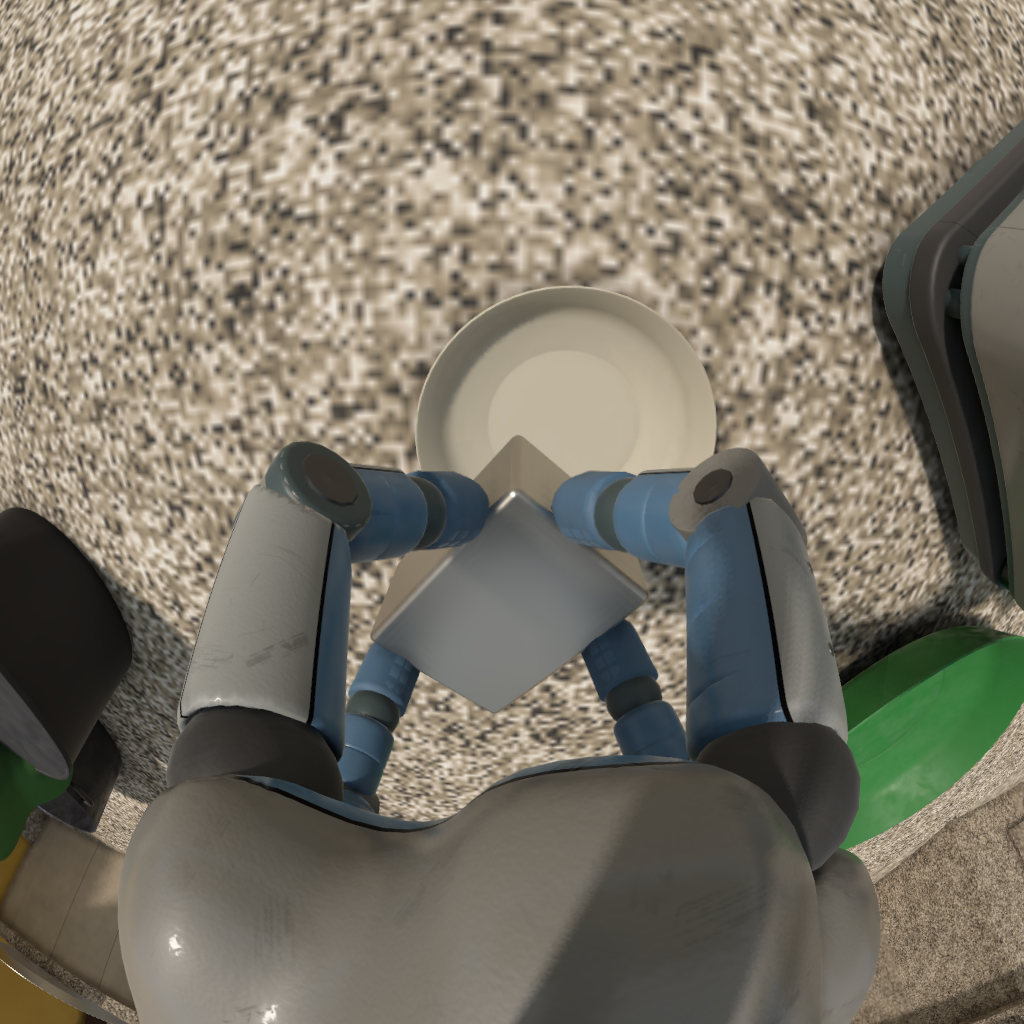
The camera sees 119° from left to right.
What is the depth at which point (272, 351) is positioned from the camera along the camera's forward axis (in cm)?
38.6

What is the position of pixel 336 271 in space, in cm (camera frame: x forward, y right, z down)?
(35.5, -14.5, -19.8)

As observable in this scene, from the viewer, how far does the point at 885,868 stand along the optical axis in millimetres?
1240

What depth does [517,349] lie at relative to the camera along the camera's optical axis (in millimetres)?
378

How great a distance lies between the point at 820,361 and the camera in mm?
383

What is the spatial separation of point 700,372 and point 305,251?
0.335 meters

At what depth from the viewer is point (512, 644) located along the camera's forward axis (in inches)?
6.39

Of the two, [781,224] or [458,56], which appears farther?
[781,224]

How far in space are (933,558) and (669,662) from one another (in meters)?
0.400

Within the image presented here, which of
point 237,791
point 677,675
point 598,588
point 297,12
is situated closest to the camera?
point 237,791

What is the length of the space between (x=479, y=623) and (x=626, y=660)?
0.050 metres

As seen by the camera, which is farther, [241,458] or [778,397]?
[241,458]

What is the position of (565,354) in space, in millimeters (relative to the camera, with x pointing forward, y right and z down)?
(384, 43, -128)

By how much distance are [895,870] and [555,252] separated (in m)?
2.584

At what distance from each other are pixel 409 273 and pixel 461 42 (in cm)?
20.9

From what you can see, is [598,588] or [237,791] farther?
[598,588]

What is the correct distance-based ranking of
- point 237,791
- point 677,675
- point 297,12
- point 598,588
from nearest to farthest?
point 237,791
point 598,588
point 297,12
point 677,675

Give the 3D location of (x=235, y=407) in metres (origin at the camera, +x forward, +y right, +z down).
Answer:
(0.409, -0.262, -0.099)

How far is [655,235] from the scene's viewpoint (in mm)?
341

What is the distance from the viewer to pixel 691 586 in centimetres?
7.4

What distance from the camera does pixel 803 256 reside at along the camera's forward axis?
1.112ft

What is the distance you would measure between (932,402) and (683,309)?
26.7 cm

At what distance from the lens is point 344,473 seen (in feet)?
0.297
